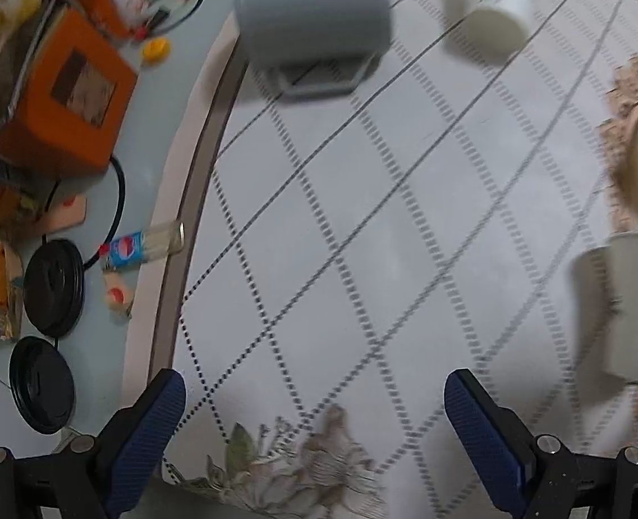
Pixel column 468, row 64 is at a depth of 22.6 centimeters.
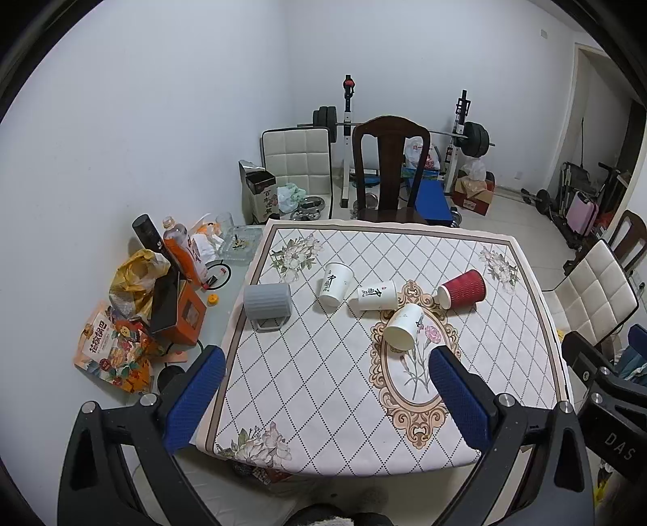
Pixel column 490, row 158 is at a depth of 201.2 centimeters.
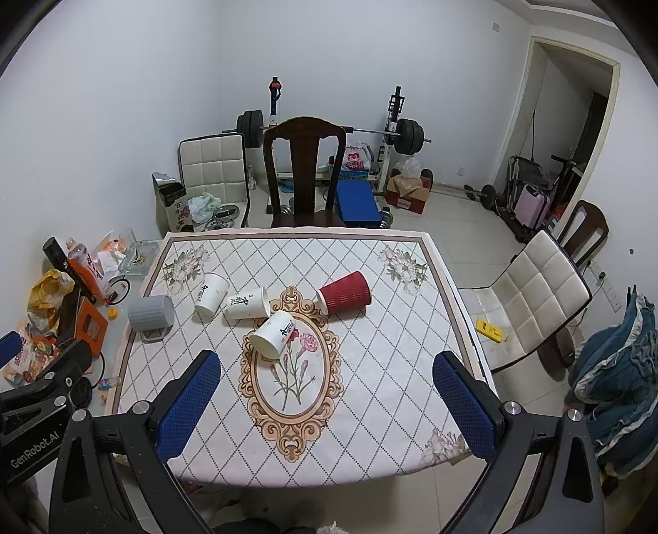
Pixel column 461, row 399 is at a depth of 8.1 centimeters.
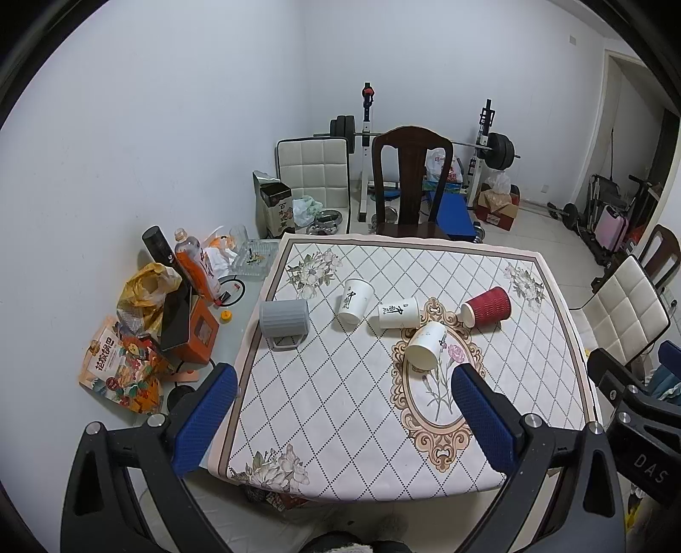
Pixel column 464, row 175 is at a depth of 209.9 centimeters.
